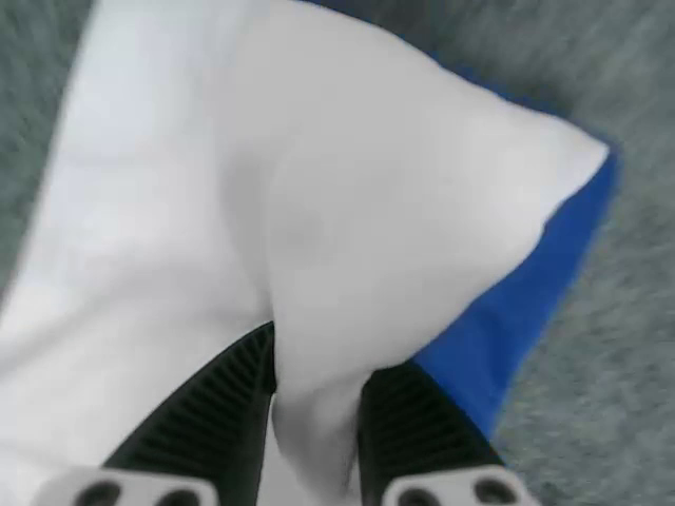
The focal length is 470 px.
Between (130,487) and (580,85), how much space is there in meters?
0.182

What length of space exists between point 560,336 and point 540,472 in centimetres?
5.6

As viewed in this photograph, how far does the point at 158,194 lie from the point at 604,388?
0.599ft

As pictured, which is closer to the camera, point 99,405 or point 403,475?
point 403,475

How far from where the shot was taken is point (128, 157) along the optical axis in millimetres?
158

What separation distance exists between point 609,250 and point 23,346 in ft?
0.700

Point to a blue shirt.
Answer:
(527,306)

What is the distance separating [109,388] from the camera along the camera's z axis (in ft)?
0.539

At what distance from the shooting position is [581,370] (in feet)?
0.616

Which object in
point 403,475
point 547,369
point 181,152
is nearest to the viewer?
point 403,475

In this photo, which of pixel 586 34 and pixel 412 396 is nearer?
pixel 412 396

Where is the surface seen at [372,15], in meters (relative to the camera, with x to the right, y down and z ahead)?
(0.009, -0.083, 0.167)

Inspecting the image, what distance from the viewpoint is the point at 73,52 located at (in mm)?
164

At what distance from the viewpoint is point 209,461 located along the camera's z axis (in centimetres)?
8.2

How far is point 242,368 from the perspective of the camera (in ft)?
0.352

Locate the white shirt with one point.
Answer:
[263,189]

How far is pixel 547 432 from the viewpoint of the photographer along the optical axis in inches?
7.48

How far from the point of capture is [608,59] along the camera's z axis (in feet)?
0.564

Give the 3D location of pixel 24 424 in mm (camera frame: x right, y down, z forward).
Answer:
(-112, 59, 164)
